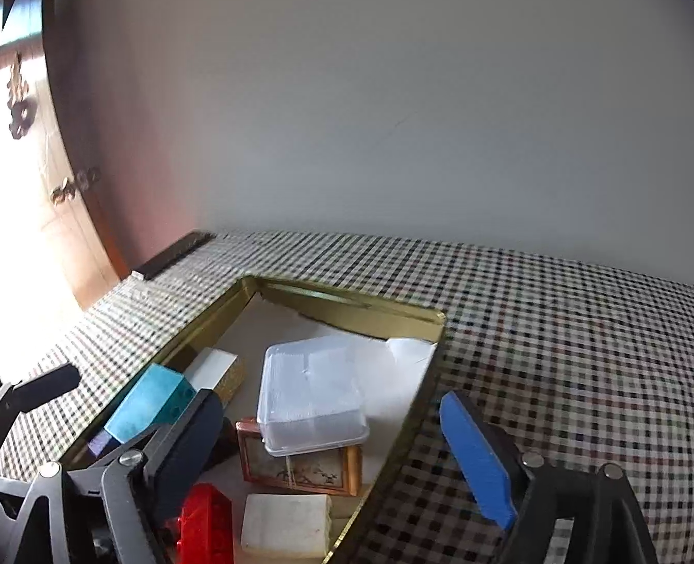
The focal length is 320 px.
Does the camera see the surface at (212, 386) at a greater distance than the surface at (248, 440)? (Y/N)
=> Y
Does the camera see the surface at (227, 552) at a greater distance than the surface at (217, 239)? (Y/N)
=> N
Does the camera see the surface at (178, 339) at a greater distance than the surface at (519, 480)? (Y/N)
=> Y
